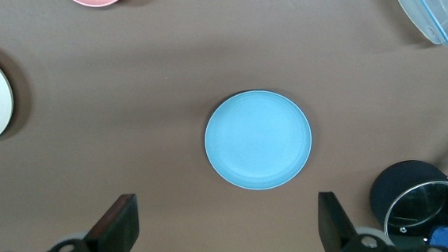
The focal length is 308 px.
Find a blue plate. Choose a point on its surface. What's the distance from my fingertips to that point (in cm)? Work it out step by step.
Where the fingertips would meet: at (229, 197), depth ≈ 16.4 cm
Blue plate: at (257, 140), depth ≈ 58.8 cm
Forward = object depth - fingertip depth = 58.8 - 16.4 = 42.4 cm
Right of the fingertips ≈ 2.6 cm
Down from the fingertips ≈ 4.6 cm
Straight-line distance = √(forward² + right² + down²) = √(42.4² + 2.6² + 4.6²) = 42.7 cm
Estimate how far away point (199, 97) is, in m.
0.574
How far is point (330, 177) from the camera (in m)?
0.612
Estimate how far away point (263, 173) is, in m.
0.600
